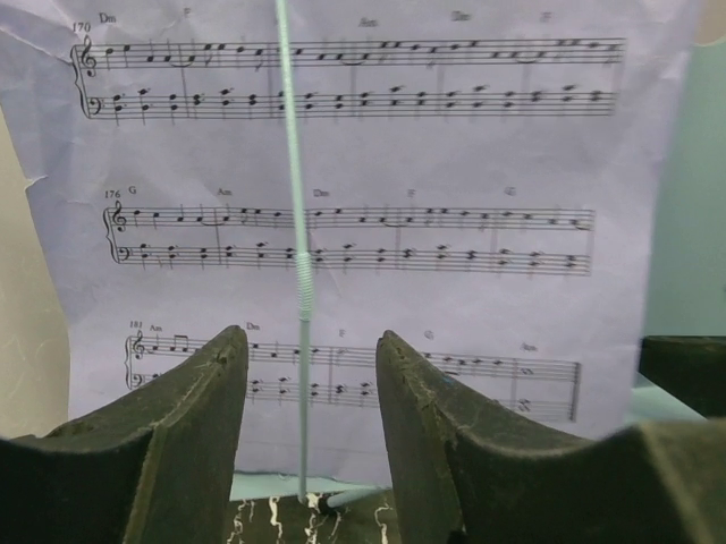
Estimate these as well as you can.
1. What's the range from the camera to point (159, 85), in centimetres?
15.1 cm
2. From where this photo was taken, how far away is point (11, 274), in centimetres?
50.7 cm
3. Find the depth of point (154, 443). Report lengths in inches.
2.4 in
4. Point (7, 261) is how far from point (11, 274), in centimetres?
1.6 cm
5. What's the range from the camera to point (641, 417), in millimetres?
201 mm
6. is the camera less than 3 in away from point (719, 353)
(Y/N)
N
